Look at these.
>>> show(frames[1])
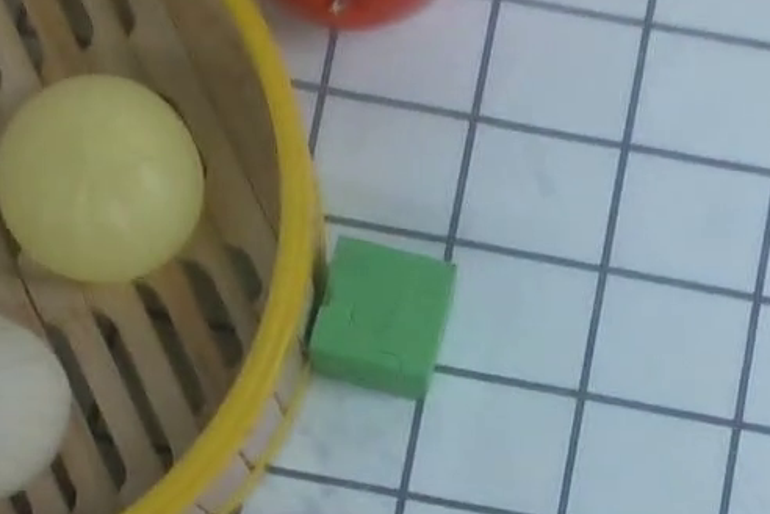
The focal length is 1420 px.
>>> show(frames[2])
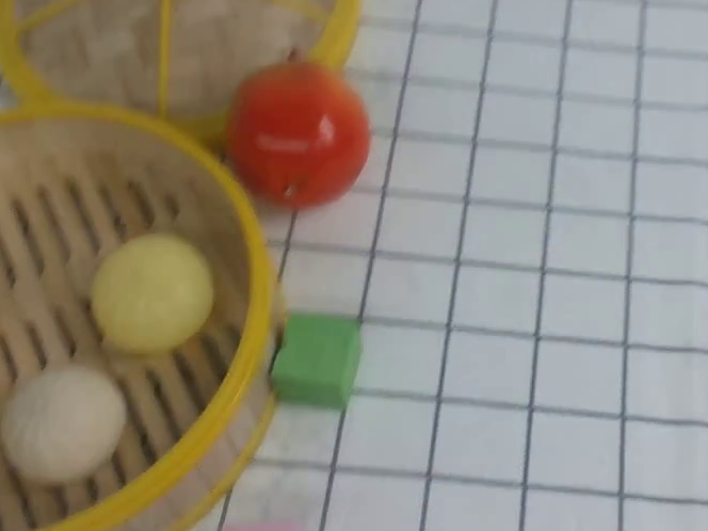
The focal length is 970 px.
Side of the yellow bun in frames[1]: left.
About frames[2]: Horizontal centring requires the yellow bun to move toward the right.
